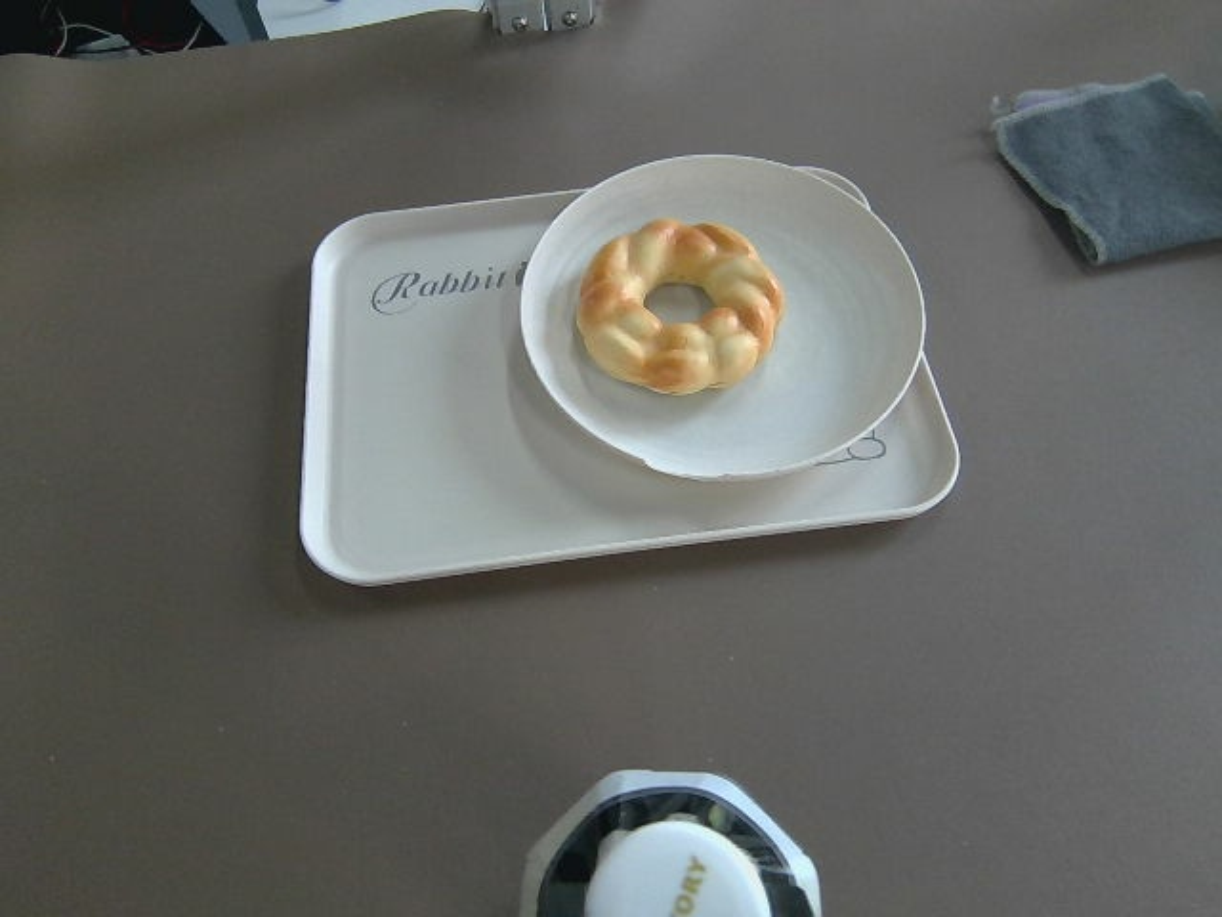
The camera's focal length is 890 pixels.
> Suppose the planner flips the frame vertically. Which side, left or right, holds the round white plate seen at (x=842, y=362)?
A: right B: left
A
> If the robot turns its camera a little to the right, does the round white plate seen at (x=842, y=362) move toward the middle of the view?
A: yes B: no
A
